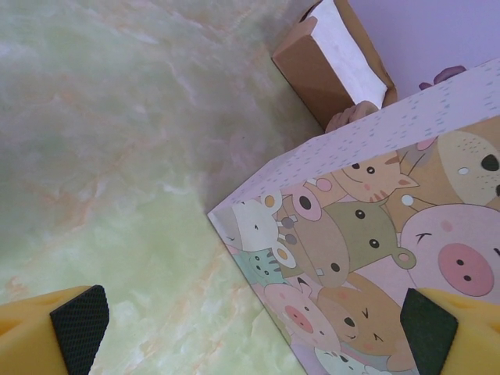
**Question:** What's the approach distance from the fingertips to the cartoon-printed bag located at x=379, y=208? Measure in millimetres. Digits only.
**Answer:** 50

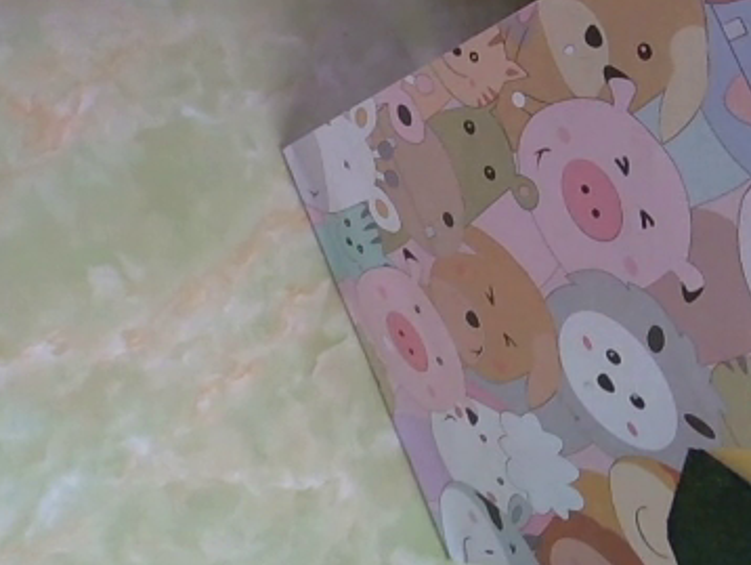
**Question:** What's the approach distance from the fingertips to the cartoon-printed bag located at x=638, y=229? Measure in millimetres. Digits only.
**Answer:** 143

